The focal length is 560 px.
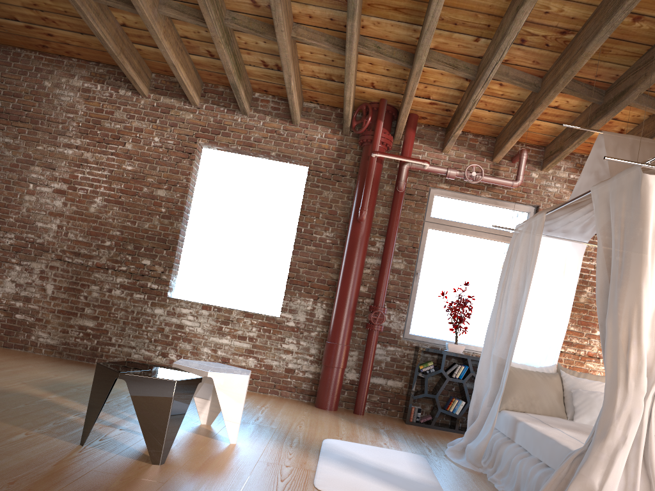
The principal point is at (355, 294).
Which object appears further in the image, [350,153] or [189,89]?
[350,153]

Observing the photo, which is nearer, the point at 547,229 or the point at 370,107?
the point at 547,229

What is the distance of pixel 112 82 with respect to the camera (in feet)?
21.2

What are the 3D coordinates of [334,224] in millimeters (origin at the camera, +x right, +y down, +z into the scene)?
(-248, -803, 6453)

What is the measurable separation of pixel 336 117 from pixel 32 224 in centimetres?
363

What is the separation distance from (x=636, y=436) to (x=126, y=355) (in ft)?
17.3

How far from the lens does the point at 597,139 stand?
4079 millimetres

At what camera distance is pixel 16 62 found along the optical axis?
253 inches

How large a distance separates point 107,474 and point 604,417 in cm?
262

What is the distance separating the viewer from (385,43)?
16.3ft

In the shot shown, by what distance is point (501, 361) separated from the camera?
479cm

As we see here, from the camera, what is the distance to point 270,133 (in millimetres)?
6481

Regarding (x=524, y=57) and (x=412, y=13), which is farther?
(x=524, y=57)

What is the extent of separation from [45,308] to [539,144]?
5.90 metres

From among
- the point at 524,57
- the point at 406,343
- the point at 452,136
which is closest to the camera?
the point at 524,57

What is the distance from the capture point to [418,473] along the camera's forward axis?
4028 millimetres

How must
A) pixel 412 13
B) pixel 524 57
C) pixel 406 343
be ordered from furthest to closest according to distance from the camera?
pixel 406 343, pixel 524 57, pixel 412 13

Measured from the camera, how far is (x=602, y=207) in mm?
3426

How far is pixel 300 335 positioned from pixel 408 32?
3305mm

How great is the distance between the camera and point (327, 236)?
6.45 m

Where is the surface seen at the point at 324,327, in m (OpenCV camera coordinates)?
(-0.35, 0.37, 6.41)

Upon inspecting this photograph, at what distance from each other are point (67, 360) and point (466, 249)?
4664 millimetres

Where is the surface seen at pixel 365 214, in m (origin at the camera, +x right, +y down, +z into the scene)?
(0.10, -0.85, 6.01)
